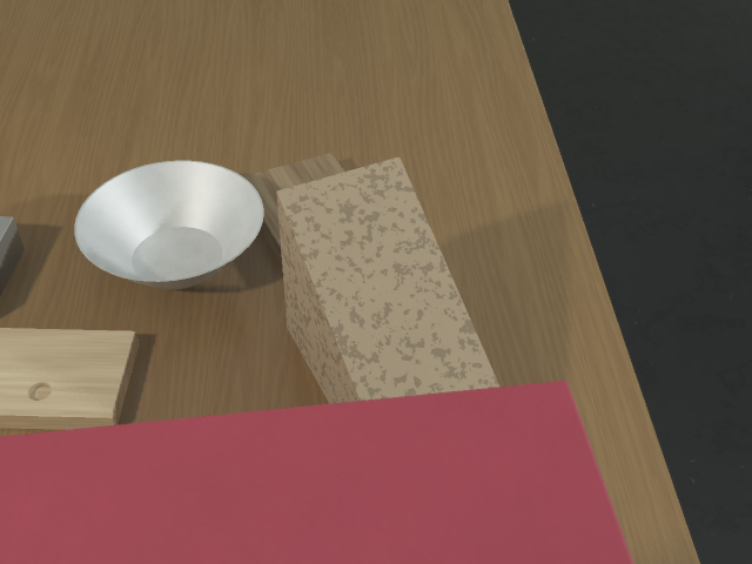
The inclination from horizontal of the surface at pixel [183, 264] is 0 deg.
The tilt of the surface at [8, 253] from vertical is 0 deg.
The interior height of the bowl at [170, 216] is 31 millimeters.
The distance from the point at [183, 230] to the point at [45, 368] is 132 millimeters.
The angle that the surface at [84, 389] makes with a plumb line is 90 deg.
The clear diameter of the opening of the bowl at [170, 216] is 106 millimeters.
